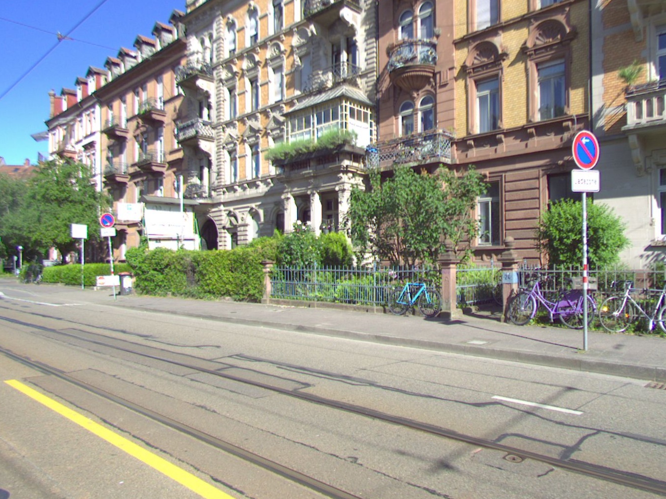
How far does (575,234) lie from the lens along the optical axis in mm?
10145

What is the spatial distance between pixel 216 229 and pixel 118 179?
13.9m

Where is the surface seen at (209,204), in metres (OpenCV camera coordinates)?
(-7.38, -2.62, 30.57)

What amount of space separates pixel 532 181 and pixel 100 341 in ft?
44.6

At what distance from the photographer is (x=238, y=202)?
29102 millimetres

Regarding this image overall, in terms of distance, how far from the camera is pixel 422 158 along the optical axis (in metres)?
18.7

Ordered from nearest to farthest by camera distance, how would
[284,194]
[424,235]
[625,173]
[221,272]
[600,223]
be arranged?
[600,223] → [424,235] → [625,173] → [221,272] → [284,194]

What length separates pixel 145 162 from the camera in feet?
118

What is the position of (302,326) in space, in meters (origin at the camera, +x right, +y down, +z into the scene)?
(-0.70, 1.76, 11.64)

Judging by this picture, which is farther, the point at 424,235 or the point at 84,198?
the point at 84,198

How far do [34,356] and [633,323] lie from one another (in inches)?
414

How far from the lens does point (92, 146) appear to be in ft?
147

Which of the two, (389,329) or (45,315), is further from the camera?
(45,315)

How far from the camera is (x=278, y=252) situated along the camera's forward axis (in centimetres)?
1715

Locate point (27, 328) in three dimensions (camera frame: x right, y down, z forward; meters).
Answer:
(-7.52, 1.90, 12.80)

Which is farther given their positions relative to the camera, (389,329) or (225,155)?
(225,155)

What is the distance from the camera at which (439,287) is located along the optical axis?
44.6ft

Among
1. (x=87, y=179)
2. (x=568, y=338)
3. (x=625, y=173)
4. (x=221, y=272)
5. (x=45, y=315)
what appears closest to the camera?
(x=568, y=338)

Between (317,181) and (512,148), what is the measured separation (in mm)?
8271

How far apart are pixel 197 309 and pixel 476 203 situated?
990 centimetres

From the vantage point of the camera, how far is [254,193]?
27941 mm

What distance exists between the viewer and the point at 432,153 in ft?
59.8

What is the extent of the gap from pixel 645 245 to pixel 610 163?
8.57ft
